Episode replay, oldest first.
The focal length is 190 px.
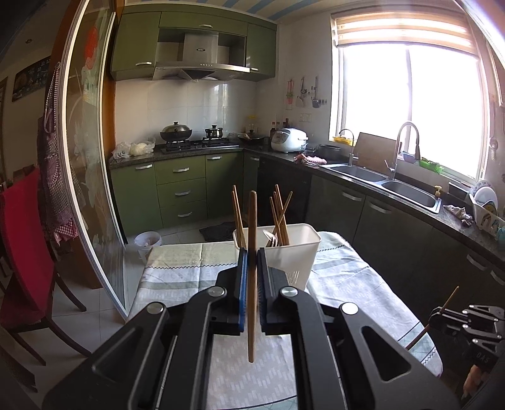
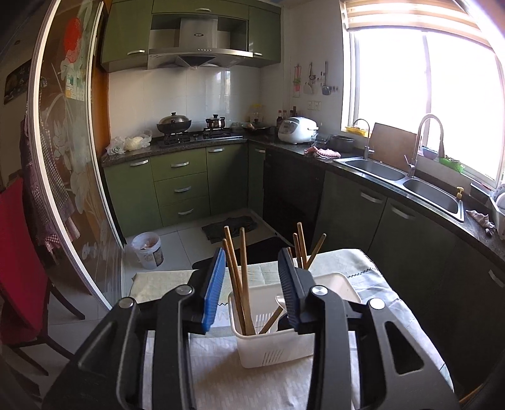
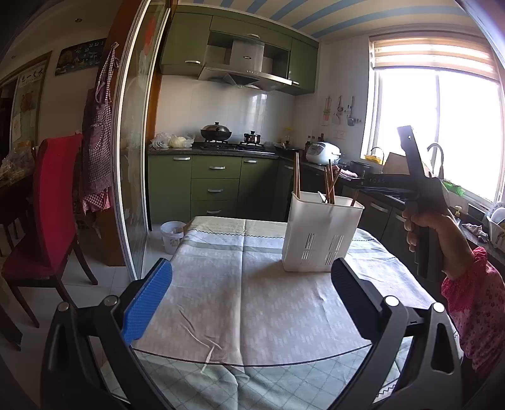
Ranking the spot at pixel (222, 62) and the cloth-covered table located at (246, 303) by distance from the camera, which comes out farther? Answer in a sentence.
That's the spot at pixel (222, 62).
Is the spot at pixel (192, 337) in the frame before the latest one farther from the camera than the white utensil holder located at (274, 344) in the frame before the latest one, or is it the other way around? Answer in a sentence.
The more distant is the spot at pixel (192, 337) in the frame before the latest one.
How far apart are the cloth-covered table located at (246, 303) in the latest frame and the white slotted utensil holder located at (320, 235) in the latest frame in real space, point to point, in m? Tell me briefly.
~0.19 metres
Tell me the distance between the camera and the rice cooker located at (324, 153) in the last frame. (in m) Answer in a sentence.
The depth is 1.61 metres.
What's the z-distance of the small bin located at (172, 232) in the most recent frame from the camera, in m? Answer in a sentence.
I'd say 1.57 metres.
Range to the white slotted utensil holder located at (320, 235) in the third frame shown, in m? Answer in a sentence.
Its depth is about 0.35 metres.
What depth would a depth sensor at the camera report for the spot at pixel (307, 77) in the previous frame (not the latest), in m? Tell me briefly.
Depth: 1.53 metres.
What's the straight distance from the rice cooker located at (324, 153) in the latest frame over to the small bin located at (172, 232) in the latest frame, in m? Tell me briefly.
About 1.50 metres, straight-line.
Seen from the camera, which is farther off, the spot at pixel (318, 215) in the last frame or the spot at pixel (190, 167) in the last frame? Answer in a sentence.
The more distant is the spot at pixel (190, 167) in the last frame.
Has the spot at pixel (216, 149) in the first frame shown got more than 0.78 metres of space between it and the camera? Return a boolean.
True
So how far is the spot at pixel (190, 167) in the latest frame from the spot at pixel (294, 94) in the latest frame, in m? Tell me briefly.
1.72 metres
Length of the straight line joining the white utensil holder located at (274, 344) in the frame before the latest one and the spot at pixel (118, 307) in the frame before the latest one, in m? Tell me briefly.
0.17 metres
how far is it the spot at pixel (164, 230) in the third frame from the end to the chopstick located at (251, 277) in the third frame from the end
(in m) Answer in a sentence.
That's roughly 1.88 metres.
